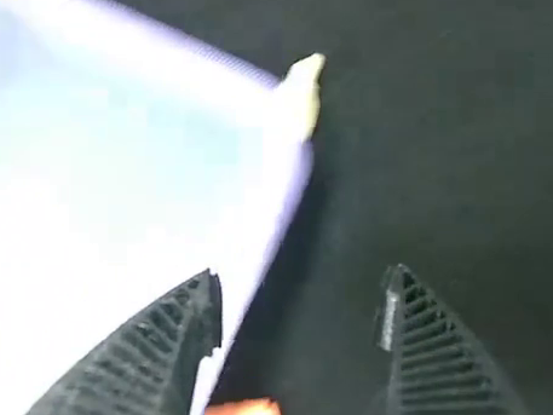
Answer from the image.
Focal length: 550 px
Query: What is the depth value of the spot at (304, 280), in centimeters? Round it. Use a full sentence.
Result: Measured from the camera, the spot at (304, 280) is 20 centimeters away.
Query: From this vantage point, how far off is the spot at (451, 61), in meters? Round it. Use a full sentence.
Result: The camera is separated from the spot at (451, 61) by 0.21 meters.
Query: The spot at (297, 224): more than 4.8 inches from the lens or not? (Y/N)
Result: Y
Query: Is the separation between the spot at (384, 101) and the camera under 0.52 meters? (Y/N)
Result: Y
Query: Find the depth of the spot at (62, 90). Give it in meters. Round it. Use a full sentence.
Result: Looking through the camera, the spot at (62, 90) is about 0.20 meters away.
